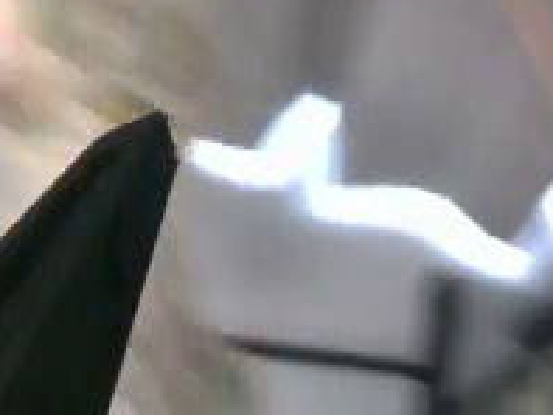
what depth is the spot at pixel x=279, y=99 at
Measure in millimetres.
About 1105 mm
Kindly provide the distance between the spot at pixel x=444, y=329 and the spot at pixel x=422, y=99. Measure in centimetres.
About 31.5 cm
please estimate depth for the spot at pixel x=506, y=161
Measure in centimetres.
About 110.5 cm
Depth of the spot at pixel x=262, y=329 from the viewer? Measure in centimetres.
About 116.5 cm
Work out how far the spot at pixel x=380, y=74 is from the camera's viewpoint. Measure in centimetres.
About 102.7 cm
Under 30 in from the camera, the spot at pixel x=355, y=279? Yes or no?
No
